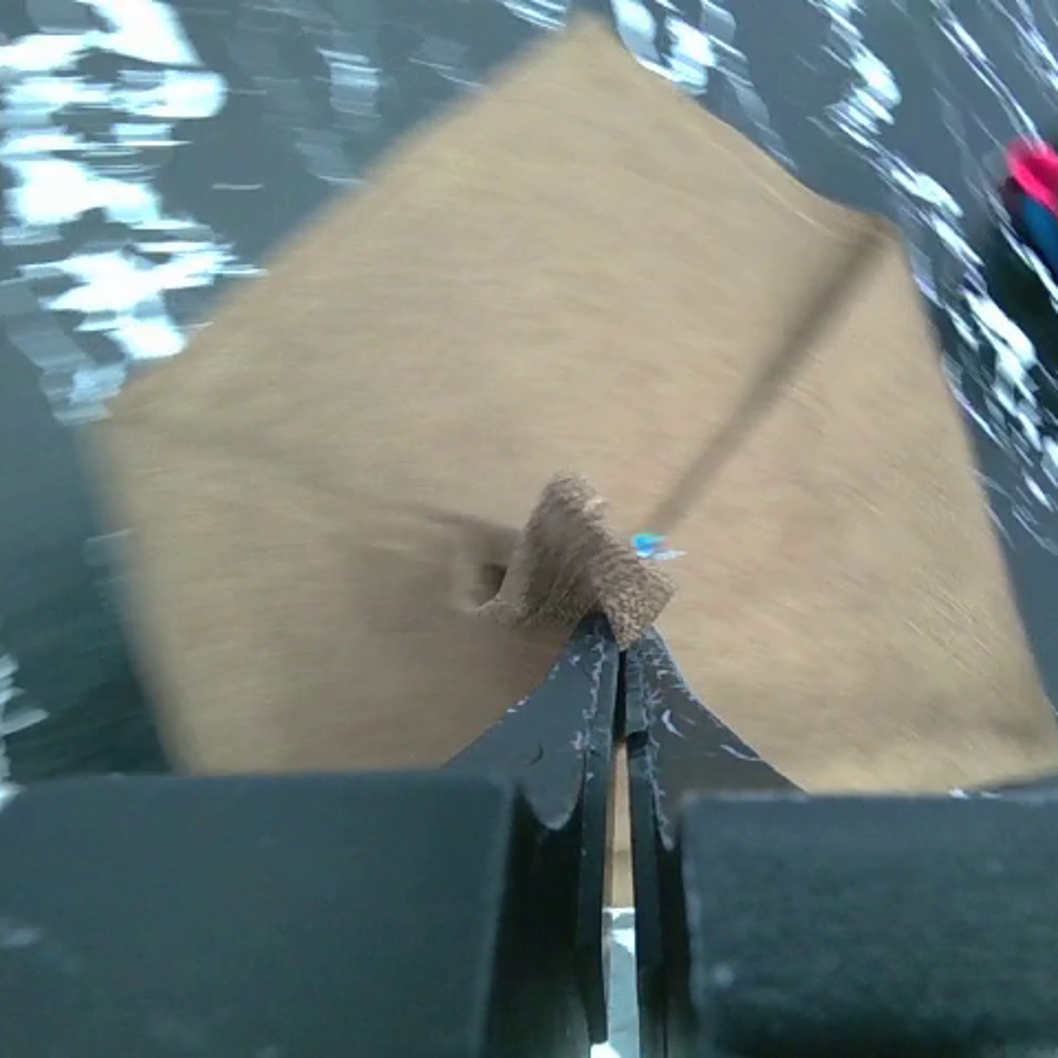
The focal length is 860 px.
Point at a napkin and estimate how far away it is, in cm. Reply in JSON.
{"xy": [594, 309], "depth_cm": 30.5}
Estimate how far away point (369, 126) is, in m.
0.298
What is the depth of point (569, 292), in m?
0.304
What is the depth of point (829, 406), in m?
0.315
